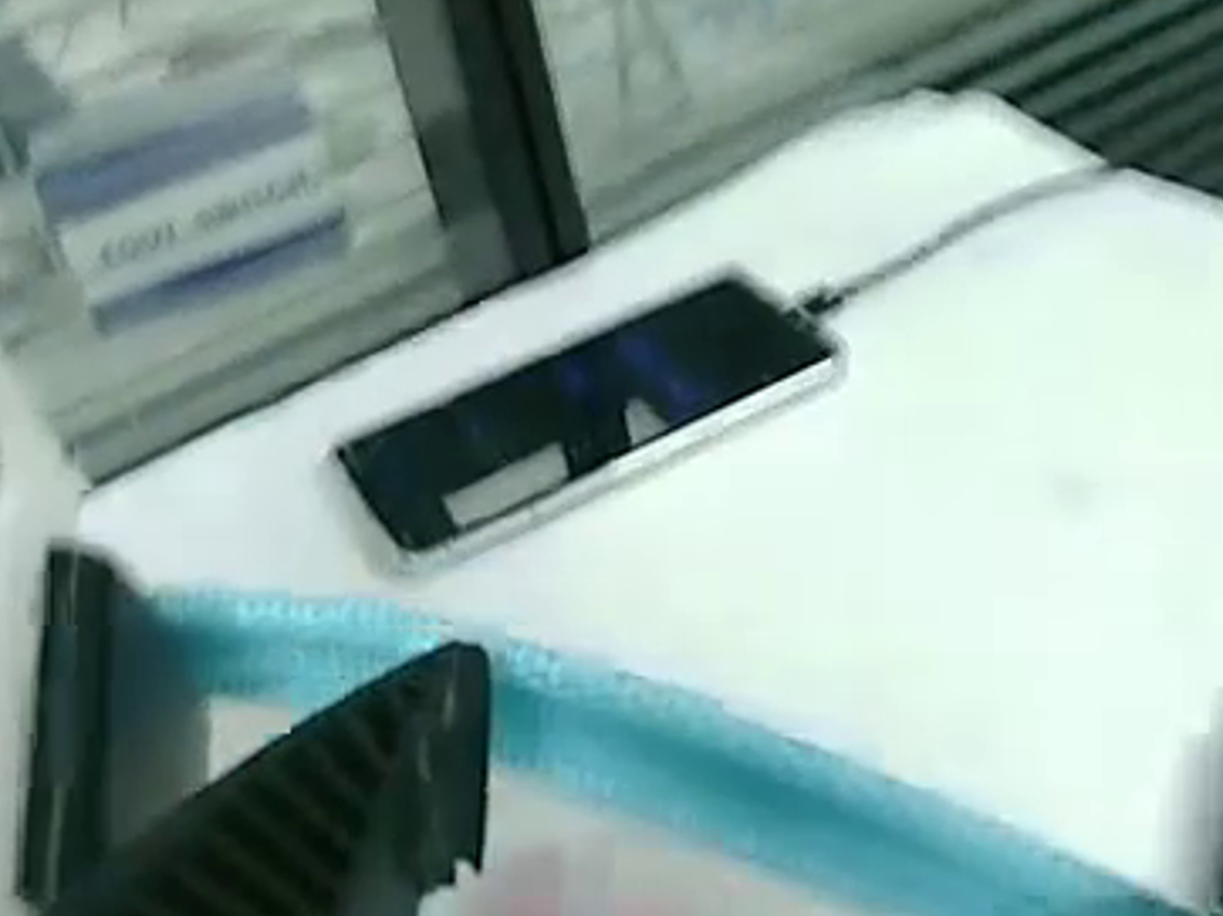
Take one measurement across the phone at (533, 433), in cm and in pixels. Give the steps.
Physical size ≈ 16.4 cm
Edges: (365, 509), (806, 312)
Apparent size = √((806 - 365)² + (509 - 312)²) = 483 px
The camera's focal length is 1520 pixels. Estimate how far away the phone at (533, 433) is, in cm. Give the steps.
Distance from the camera = focal length × physical size / apparent size = 1520 × 16.4 / 483 = 51.6 cm
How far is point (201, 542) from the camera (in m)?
0.511
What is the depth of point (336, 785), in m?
0.115
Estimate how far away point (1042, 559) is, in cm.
42.0
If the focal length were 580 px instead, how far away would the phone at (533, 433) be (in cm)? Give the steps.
Distance from the camera = focal length × physical size / apparent size = 580 × 16.4 / 483 = 19.7 cm
